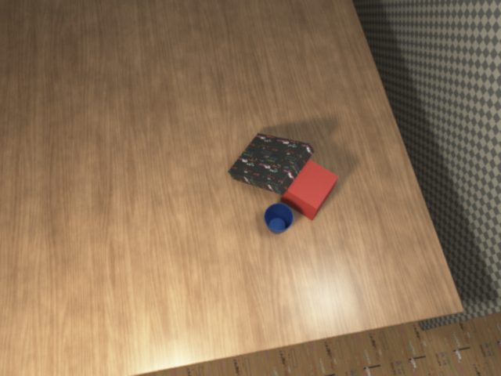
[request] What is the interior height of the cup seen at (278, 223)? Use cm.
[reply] About 6.3 centimetres.
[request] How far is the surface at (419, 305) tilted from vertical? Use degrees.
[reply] About 90°.
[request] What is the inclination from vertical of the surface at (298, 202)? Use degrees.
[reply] About 1°.
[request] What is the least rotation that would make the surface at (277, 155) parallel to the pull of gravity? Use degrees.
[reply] About 57°.
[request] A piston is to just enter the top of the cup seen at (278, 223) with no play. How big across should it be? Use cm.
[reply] About 6.3 centimetres.
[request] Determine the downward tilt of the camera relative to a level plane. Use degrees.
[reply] About 67°.
